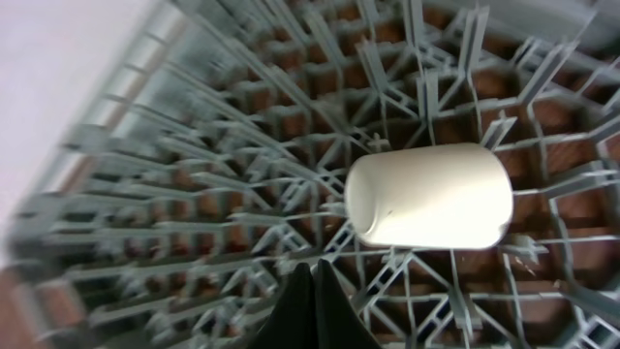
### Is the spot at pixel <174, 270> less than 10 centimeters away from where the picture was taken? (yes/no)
No

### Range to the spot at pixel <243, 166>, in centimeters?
Approx. 34.1 centimeters

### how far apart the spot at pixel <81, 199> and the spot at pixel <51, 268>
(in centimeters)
Approx. 8.2 centimeters

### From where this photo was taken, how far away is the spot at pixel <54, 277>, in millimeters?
Approx. 339 millimeters

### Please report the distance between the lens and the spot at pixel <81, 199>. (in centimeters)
Approx. 38.0 centimeters

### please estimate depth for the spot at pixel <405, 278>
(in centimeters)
Approx. 26.4 centimeters

